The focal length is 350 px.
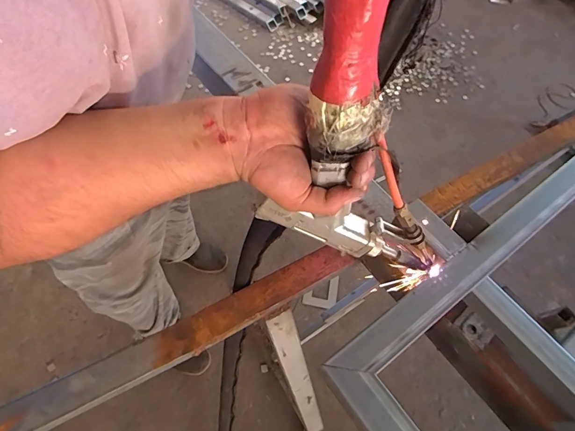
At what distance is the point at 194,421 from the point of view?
1030mm

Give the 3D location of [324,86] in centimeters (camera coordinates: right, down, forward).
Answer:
(2.5, -9.0, 24.3)

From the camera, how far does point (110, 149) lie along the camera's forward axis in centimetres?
27.3

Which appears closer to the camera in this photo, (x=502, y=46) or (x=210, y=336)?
(x=210, y=336)

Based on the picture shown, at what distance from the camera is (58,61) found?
0.679 ft

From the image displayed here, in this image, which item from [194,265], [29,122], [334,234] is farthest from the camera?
[194,265]

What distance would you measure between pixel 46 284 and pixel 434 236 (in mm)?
1270

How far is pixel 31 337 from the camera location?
3.618 feet

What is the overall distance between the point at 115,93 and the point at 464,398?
1251 mm

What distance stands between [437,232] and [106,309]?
2.341 ft

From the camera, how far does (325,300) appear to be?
1216 mm

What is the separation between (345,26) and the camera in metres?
0.210

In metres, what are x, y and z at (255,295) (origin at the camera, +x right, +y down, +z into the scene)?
(-0.050, 0.122, 0.535)

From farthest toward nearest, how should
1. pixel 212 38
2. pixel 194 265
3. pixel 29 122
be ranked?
pixel 194 265
pixel 212 38
pixel 29 122

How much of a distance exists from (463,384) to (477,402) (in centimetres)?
6.0

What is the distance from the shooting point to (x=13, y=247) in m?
0.275

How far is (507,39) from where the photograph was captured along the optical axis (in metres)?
1.954

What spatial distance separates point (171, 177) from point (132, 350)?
322mm

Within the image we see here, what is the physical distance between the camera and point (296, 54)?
1822 mm

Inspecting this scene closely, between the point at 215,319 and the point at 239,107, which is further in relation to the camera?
the point at 215,319

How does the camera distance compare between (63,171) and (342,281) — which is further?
(342,281)

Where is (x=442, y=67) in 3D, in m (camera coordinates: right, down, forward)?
(0.799, -0.763, 1.800)

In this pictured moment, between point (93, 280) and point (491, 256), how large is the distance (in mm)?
692
